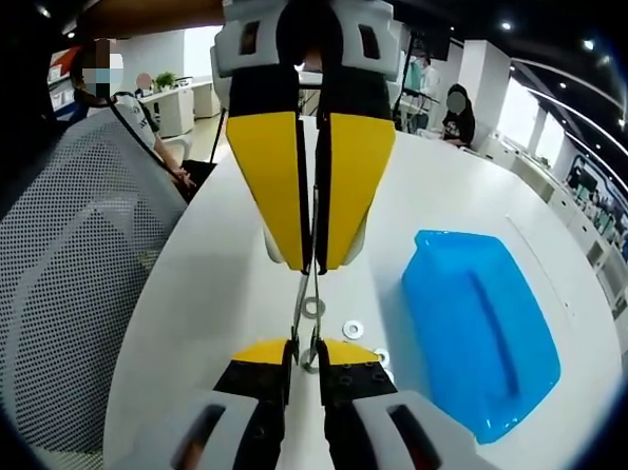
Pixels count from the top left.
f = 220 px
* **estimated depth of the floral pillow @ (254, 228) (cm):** Not in view
* **distance from pixel (190, 116) to the container @ (486, 319) (cm):** 378.7
